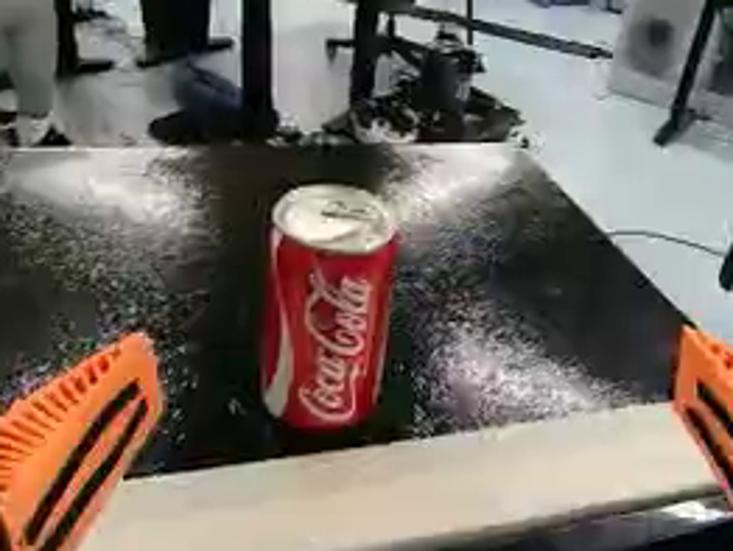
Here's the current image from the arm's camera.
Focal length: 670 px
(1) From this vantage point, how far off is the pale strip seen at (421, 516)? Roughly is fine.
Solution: Roughly 0.29 m.
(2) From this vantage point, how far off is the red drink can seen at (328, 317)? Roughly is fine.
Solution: Roughly 0.30 m.
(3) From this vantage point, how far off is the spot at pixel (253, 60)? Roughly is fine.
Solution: Roughly 2.27 m.
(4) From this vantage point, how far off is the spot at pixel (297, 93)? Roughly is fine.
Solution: Roughly 3.07 m.
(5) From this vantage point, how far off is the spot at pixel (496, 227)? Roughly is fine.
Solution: Roughly 0.51 m.
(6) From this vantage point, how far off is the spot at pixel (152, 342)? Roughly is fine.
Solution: Roughly 0.37 m.
